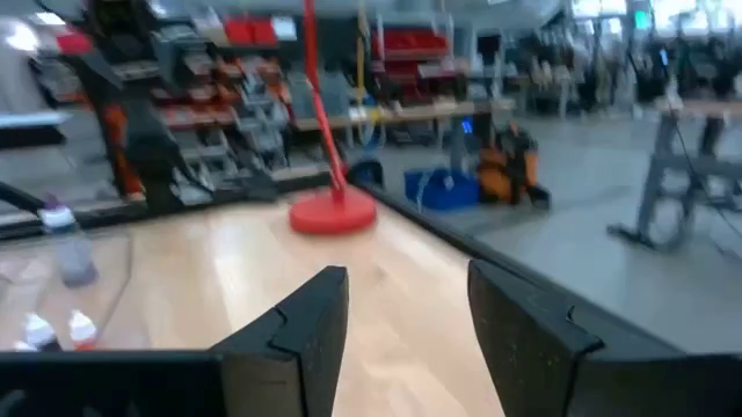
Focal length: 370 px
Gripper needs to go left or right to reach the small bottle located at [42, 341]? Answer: That's left.
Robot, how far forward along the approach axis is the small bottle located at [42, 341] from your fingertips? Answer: Roughly 16.3 cm ahead of the tips.
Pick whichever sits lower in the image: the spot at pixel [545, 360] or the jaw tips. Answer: In the image, the spot at pixel [545, 360] appears lower than the jaw tips.
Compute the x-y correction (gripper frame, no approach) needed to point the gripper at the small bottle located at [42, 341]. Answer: It's 29.9 cm left and 16.2 cm down.
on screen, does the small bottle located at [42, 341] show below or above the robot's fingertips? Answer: In the picture, the small bottle located at [42, 341] is below the robot's fingertips.
